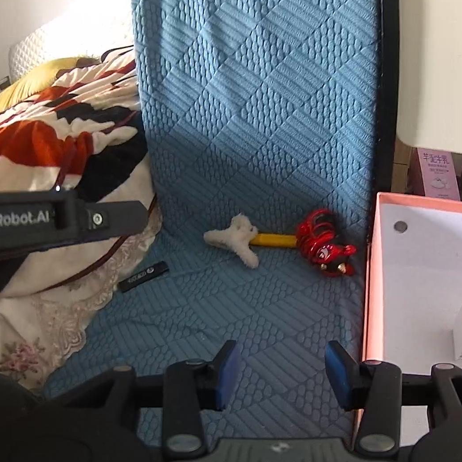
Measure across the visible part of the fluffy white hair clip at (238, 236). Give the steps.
Real size ≈ 5.6 cm
Edges: (230, 251), (248, 219)
Apparent size = sqrt((248 - 230)^2 + (251 - 219)^2) = 37 px
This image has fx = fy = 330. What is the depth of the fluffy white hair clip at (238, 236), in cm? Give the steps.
Distance = focal length * real size / apparent size = 330 * 5.6 / 37 = 49.9 cm
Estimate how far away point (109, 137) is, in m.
0.451
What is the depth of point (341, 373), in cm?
10.4
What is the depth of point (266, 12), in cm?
31.5
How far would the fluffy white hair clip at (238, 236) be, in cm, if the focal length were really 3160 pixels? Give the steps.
Distance = focal length * real size / apparent size = 3160 * 5.6 / 37 = 478.3 cm
